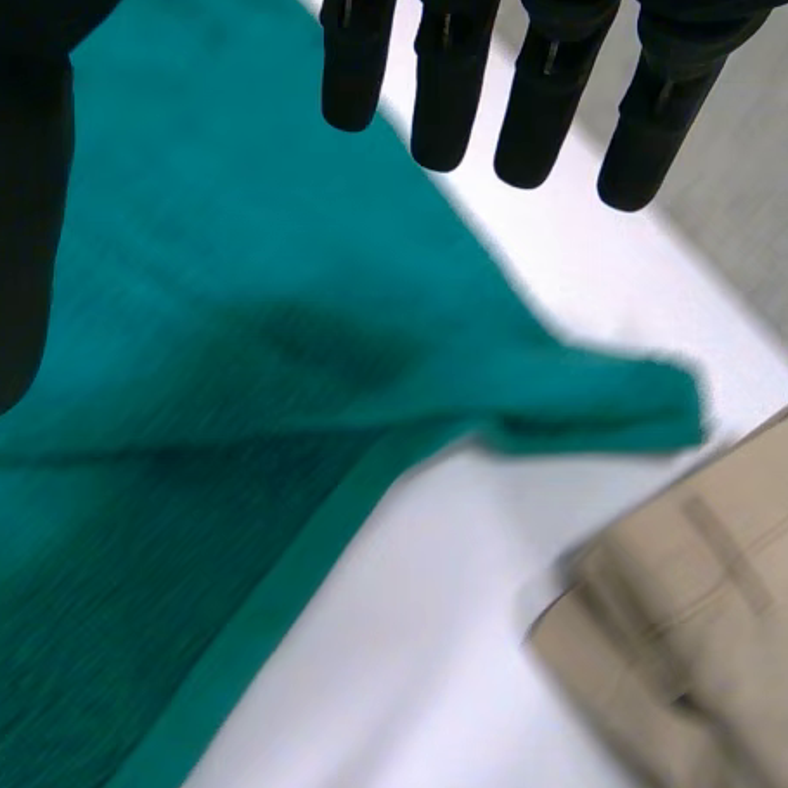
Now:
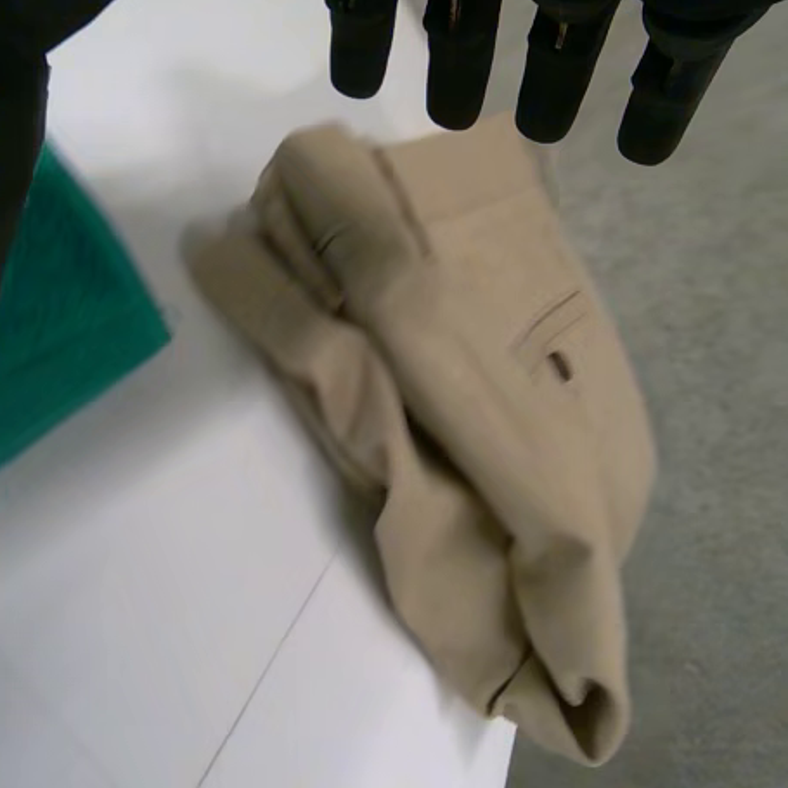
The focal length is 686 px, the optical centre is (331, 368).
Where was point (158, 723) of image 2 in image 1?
out of view
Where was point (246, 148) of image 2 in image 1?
[555, 488]
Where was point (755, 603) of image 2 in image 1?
out of view
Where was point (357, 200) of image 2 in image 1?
[686, 583]
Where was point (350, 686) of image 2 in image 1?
out of view
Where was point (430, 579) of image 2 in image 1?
out of view
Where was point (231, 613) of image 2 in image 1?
out of view
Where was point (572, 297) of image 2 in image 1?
out of view
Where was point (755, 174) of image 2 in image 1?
out of view
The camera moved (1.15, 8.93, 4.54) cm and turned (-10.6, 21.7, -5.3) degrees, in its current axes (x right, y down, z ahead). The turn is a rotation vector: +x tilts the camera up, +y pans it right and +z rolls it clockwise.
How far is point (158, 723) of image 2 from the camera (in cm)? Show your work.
In image 1: out of view, so can't triangulate
Estimated depth ≈ 16.6 cm
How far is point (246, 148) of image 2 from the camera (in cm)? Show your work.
In image 1: (555, 488)
Lens distortion: small
Without the rotation = (555, 488) rotated by (10.6, -21.7, 5.3) degrees = (281, 363)
Disparity in y = 363 - 148 = 215 px
Pixels from centre = 363 - 368 = -5 px
Depth = (focal length × move down - pixels from centre × move ahead) / disparity = (686 × 8.93 - (-5) × 4.54) / 215 = (6125.98 - (-22.7)) / 215 = 6148.68 / 215 = 28.6 cm
